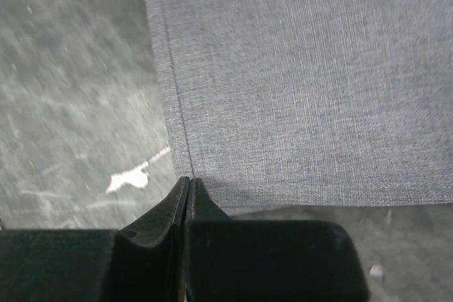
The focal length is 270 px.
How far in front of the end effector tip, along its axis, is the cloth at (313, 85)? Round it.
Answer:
roughly 0.03 meters
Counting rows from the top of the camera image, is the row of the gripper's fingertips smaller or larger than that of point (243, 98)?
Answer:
larger
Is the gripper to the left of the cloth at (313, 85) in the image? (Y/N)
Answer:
Y
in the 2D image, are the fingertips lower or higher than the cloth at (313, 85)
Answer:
lower
